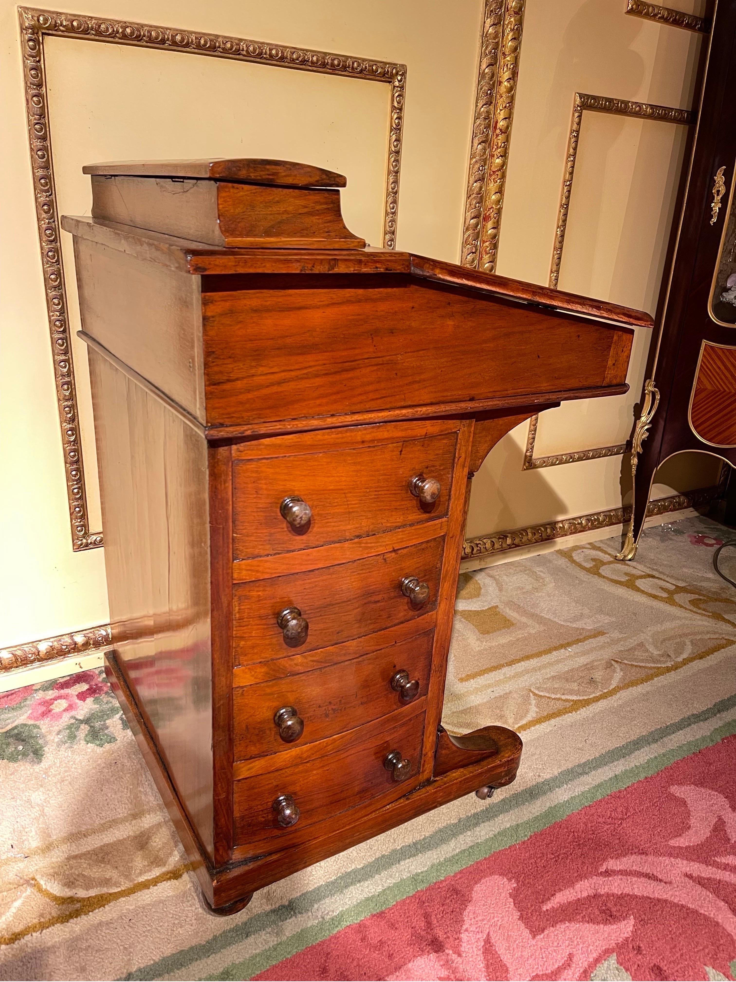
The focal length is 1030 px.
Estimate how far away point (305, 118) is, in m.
1.711
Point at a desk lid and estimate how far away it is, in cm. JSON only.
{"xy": [228, 171], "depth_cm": 103.2}
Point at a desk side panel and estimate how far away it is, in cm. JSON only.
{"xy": [160, 575], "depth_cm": 133.2}
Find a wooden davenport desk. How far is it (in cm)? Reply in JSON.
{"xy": [298, 496], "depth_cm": 116.5}
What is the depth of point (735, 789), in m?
1.586
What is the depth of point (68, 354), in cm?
163.8
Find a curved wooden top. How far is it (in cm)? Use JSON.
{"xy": [341, 264], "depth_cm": 106.6}
